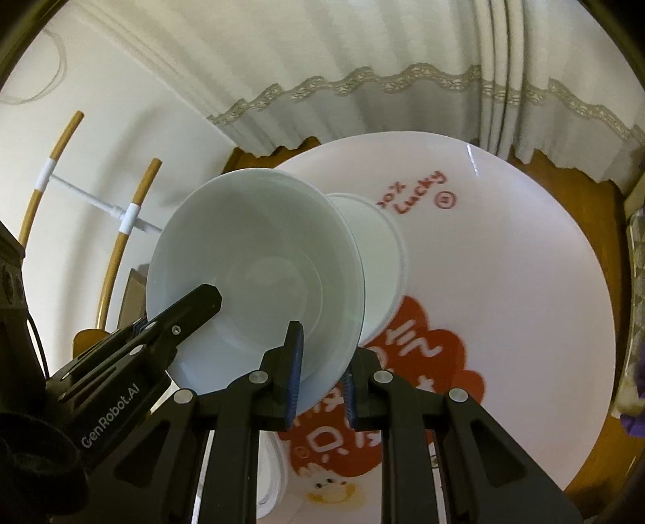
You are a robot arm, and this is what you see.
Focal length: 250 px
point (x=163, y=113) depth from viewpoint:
1095 mm
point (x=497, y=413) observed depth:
155 mm
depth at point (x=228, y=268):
139 mm
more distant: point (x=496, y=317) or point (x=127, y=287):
point (x=127, y=287)
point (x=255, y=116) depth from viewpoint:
1119 mm
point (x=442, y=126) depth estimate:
851 mm
